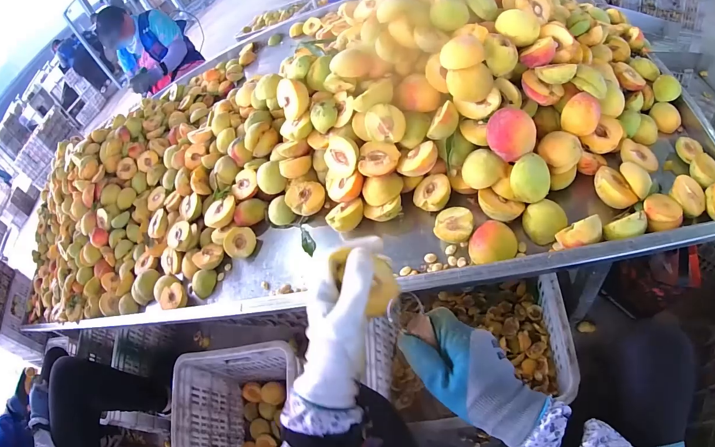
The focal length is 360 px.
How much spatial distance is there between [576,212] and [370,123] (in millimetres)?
330

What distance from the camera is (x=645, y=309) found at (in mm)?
552

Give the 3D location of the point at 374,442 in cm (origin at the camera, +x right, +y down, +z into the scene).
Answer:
(1.1, 23.2, 33.4)

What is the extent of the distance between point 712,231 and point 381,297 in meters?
0.434

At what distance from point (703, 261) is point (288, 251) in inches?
37.14

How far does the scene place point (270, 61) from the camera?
1.228 meters

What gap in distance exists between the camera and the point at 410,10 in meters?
0.468

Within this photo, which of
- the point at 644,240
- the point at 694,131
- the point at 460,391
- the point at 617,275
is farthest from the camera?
the point at 617,275

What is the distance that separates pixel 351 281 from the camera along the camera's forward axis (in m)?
0.332

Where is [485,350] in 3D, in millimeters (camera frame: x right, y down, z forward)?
(114, 115, 296)

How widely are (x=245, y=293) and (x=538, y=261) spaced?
45.7 centimetres

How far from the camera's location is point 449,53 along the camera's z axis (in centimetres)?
43.1

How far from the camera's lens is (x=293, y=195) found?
2.006 ft

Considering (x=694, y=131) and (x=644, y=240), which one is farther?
(x=694, y=131)

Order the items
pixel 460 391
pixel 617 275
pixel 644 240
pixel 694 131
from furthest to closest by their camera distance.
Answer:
pixel 617 275, pixel 694 131, pixel 644 240, pixel 460 391

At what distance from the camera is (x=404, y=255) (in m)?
0.505

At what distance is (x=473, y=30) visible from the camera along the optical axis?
457 millimetres

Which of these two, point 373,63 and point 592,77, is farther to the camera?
point 373,63

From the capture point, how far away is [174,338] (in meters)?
1.163

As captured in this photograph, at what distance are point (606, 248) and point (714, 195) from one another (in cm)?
21.7

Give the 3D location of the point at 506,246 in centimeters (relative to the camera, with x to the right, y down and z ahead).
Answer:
(18.7, 2.7, 42.5)

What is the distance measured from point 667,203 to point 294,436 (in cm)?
53.0

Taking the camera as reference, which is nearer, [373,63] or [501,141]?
[501,141]
